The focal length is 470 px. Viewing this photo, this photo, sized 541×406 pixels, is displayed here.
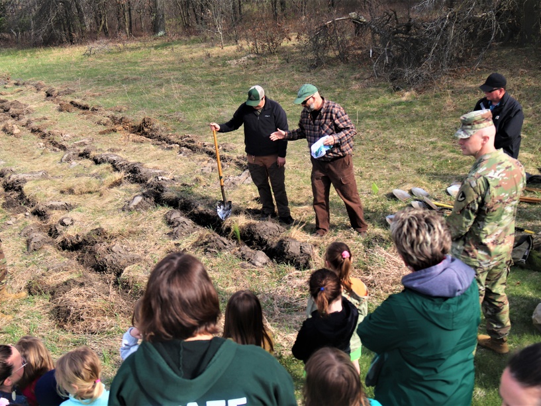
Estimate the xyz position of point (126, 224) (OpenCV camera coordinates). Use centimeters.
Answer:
(-230, 35, 756)

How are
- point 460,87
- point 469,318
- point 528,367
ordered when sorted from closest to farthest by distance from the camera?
point 528,367 < point 469,318 < point 460,87

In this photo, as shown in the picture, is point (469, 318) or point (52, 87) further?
point (52, 87)

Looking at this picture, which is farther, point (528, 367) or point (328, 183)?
point (328, 183)

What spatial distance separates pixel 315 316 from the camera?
321cm

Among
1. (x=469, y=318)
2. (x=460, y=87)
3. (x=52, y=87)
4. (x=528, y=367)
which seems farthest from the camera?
(x=52, y=87)

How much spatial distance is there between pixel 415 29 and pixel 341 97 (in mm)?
3403

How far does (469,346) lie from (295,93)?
43.3ft

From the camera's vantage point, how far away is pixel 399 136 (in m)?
10.6

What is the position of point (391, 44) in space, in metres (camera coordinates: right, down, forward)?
(3.80, -4.98, 14.90)

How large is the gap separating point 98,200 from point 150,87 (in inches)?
404

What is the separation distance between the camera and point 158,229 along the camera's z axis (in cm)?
733

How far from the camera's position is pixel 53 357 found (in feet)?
15.4

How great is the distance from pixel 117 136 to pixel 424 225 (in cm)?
1165

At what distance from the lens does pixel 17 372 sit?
3.26 m

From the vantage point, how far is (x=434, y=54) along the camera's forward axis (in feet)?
45.4

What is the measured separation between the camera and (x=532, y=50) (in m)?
14.3

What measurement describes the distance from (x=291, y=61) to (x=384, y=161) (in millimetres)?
10335

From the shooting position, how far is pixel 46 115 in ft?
50.4

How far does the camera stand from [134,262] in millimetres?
6301

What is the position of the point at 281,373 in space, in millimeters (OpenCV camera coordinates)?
(44, 671, 1866)

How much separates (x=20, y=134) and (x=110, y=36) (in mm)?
22863

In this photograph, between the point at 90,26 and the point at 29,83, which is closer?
the point at 29,83
